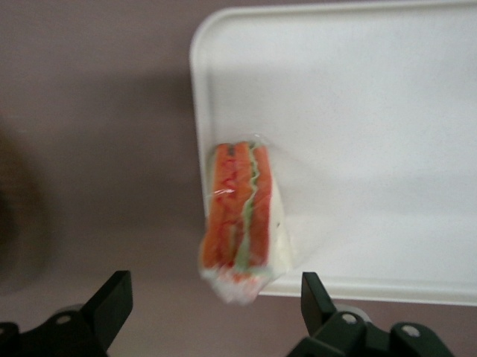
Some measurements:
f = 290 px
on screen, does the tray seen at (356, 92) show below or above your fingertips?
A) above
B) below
A

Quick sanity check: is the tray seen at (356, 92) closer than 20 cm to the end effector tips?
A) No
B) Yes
B

